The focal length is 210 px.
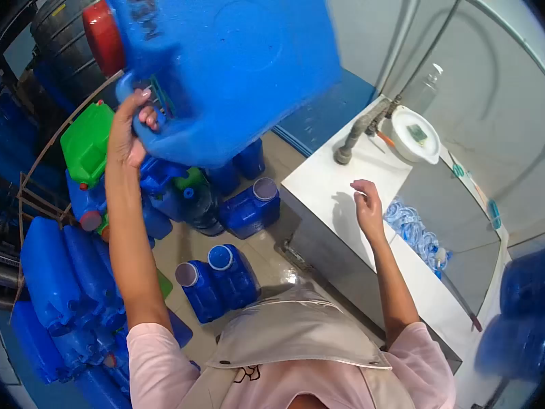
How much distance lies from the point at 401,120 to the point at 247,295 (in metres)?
0.952

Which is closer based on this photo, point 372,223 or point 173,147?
point 173,147

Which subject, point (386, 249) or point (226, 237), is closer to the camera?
point (386, 249)

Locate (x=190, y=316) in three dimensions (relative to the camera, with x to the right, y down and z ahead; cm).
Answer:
(-53.2, 72.8, 115.4)

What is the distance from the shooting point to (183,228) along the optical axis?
4.405 ft

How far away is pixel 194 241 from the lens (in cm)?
131.9

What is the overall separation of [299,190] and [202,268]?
64.5 cm

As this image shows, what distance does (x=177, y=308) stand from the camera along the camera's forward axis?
3.789ft

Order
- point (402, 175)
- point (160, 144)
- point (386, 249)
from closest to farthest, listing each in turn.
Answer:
1. point (160, 144)
2. point (386, 249)
3. point (402, 175)

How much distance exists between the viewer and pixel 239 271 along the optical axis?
0.952m

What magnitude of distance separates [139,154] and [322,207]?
43.3 centimetres

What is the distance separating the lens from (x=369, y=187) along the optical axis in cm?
40.3

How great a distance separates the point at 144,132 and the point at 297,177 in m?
0.407

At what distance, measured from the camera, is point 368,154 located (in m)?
0.600

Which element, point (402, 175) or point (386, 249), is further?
point (402, 175)

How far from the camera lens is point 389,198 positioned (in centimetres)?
55.6

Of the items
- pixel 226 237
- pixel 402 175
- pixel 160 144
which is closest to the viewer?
pixel 160 144

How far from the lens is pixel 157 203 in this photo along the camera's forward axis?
1051mm

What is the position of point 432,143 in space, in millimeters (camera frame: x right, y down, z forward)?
(542, -205, 536)

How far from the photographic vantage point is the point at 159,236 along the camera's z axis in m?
1.242

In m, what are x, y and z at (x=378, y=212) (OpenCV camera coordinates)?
(0.213, 0.015, 0.385)

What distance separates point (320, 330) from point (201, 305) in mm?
769

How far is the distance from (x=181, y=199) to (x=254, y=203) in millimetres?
394
